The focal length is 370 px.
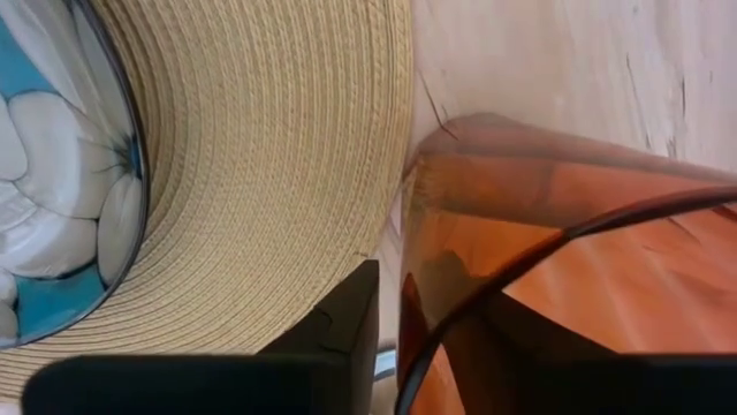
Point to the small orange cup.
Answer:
(553, 231)

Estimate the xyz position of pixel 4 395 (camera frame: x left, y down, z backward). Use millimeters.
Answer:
(219, 110, -221)

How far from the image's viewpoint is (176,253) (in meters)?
0.180

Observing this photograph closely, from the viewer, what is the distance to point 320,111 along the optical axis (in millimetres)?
153

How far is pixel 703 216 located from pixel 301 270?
0.192m

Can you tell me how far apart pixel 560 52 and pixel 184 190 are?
0.168 metres

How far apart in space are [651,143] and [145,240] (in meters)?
0.235

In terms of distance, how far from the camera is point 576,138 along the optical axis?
160mm

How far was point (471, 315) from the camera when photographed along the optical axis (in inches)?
3.02

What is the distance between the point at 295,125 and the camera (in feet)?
0.507

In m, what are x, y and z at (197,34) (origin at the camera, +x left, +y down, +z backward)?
(0.065, -0.066, -0.139)

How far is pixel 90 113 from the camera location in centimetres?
13.6

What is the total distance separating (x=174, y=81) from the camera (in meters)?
0.146

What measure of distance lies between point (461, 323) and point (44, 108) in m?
0.167

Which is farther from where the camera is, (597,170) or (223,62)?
(597,170)

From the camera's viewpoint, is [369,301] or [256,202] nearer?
[369,301]

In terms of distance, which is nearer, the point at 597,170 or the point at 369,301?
the point at 369,301

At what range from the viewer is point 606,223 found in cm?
17.1
